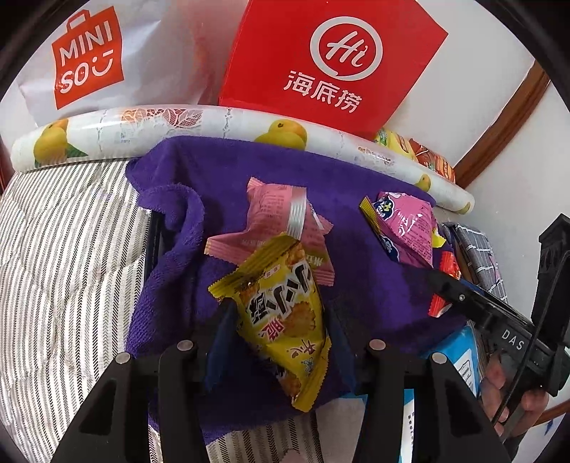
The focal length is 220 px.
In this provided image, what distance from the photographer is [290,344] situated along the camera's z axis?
0.315 feet

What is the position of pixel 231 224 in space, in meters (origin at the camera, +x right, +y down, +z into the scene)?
(-0.039, -0.018, 0.171)

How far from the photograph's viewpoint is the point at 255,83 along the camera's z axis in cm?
18.8

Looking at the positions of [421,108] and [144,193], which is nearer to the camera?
[144,193]

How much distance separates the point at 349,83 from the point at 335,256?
201 mm

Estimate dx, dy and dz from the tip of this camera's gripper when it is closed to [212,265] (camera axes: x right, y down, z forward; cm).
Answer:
(-4.8, -2.2, 1.6)

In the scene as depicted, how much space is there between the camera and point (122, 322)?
0.109m

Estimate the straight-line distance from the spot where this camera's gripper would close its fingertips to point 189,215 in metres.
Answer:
0.082

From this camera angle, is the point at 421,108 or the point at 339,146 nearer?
the point at 339,146

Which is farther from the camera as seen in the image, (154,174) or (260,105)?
(260,105)

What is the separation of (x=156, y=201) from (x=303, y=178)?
146mm

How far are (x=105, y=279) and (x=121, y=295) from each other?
0.72 inches

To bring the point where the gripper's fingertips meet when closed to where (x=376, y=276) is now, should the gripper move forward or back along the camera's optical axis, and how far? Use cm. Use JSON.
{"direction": "forward", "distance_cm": 6.8}

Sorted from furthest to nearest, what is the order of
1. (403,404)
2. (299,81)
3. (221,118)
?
1. (299,81)
2. (221,118)
3. (403,404)

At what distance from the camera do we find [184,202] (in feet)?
0.445

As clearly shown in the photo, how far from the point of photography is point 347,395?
9.2 centimetres

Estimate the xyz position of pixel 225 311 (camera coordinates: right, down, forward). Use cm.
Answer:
(-2.6, 2.9, 9.5)

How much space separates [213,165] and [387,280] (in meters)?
0.200

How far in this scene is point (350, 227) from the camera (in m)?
0.220

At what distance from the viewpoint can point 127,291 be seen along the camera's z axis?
120 mm

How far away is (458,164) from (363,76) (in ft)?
1.830

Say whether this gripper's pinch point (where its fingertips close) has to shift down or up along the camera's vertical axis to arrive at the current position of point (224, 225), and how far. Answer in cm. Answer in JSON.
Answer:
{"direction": "up", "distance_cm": 5.2}

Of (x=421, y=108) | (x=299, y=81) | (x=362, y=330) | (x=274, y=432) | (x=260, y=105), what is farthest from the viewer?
(x=421, y=108)

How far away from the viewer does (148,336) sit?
0.082 m

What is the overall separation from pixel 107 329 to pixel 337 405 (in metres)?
0.148

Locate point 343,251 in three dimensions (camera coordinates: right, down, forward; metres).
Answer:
(0.058, 0.004, 0.199)

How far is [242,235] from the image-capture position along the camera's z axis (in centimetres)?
11.9
